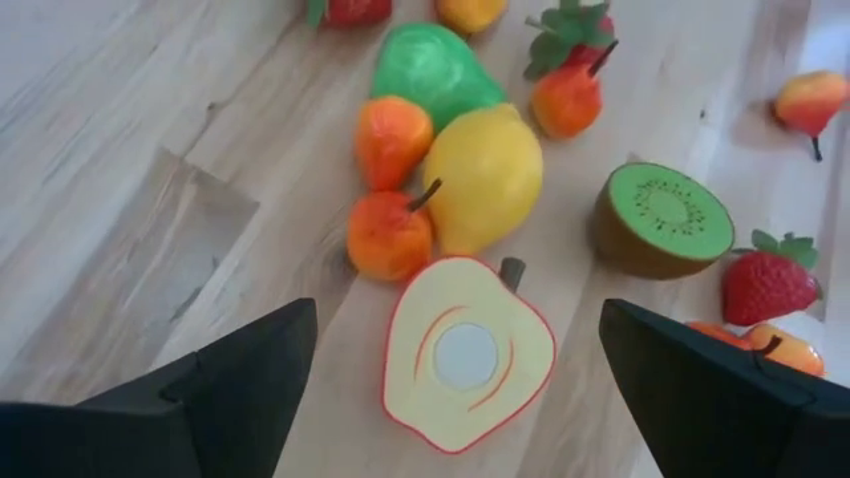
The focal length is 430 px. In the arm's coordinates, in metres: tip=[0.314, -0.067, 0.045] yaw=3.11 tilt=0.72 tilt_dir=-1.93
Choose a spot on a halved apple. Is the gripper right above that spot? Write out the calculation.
Halved apple: pixel (470, 340)
Going straight down, the gripper lands at: (440, 329)
Error right in the picture ~ 0.010 m
Error up in the picture ~ -0.004 m
Picture right, in the arm's axes = (cos(yaw), sin(yaw)) = (cos(3.11), sin(3.11)) = (-1.000, 0.032)
Picture up, in the arm's axes = (-sin(yaw), cos(yaw)) = (-0.032, -1.000)
Move = error right * picture right + error up * picture up = 0.010 * (-1.000, 0.032) + (-0.004) * (-0.032, -1.000) = (-0.010, 0.004) m
New position = tip + move = (0.314, -0.067) + (-0.010, 0.004) = (0.304, -0.063) m
Length of the move = sqrt((-0.010)**2 + 0.004**2) = 0.011 m
Lined up (within 0.02 m)? 0.011 < 0.02, so yes
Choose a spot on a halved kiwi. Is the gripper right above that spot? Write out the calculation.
Halved kiwi: pixel (662, 230)
Going straight down, the gripper lands at: (440, 329)
Error right in the picture ~ 0.086 m
Error up in the picture ~ 0.038 m
Picture right, in the arm's axes = (cos(yaw), sin(yaw)) = (cos(3.11), sin(3.11)) = (-1.000, 0.032)
Picture up, in the arm's axes = (-sin(yaw), cos(yaw)) = (-0.032, -1.000)
Move = error right * picture right + error up * picture up = 0.086 * (-1.000, 0.032) + 0.038 * (-0.032, -1.000) = (-0.087, -0.035) m
New position = tip + move = (0.314, -0.067) + (-0.087, -0.035) = (0.227, -0.102) m
Length of the move = sqrt((-0.087)**2 + (-0.035)**2) = 0.094 m
Lined up (within 0.02 m)? 0.094 >= 0.02, so no
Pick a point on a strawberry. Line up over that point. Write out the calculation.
Strawberry: pixel (772, 290)
Going straight down, the gripper lands at: (440, 329)
Error right in the picture ~ 0.152 m
Error up in the picture ~ 0.022 m
Picture right, in the arm's axes = (cos(yaw), sin(yaw)) = (cos(3.11), sin(3.11)) = (-1.000, 0.032)
Picture up, in the arm's axes = (-sin(yaw), cos(yaw)) = (-0.032, -1.000)
Move = error right * picture right + error up * picture up = 0.152 * (-1.000, 0.032) + 0.022 * (-0.032, -1.000) = (-0.153, -0.017) m
New position = tip + move = (0.314, -0.067) + (-0.153, -0.017) = (0.161, -0.084) m
Length of the move = sqrt((-0.153)**2 + (-0.017)**2) = 0.154 m
Lined up before the move (within 0.02 m)? 0.154 >= 0.02, so no
